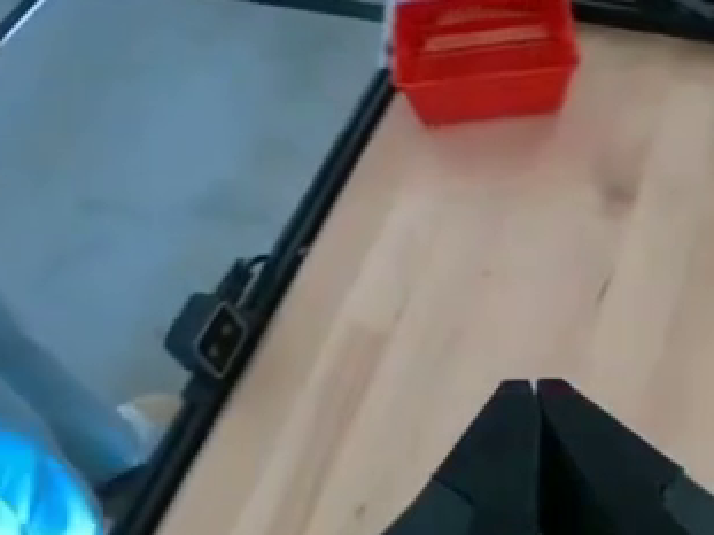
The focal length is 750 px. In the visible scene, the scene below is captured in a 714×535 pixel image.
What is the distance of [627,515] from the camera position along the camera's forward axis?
0.063 meters

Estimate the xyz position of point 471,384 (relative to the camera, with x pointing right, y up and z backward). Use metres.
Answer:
(0.083, -0.083, -0.518)

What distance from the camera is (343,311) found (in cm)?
58.0

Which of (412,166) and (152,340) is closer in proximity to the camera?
(412,166)

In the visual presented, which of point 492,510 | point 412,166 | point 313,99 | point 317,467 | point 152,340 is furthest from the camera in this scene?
point 313,99

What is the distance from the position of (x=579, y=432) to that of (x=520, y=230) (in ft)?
1.685

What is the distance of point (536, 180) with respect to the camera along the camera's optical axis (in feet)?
1.990

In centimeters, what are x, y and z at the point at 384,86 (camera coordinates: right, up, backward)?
(2.9, 17.0, -70.3)

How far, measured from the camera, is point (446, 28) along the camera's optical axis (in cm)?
68.7

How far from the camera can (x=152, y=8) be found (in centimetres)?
244.0

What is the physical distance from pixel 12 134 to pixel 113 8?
0.548 meters

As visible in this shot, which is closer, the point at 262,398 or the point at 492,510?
the point at 492,510

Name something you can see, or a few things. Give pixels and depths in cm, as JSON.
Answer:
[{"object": "loose red basket", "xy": [483, 49], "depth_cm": 68.7}]

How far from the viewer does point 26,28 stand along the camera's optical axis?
2.513 m

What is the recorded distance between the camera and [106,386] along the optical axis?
167.4 cm

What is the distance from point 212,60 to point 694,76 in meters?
1.791

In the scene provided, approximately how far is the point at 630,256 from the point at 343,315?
226 millimetres

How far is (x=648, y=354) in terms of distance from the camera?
1.630ft
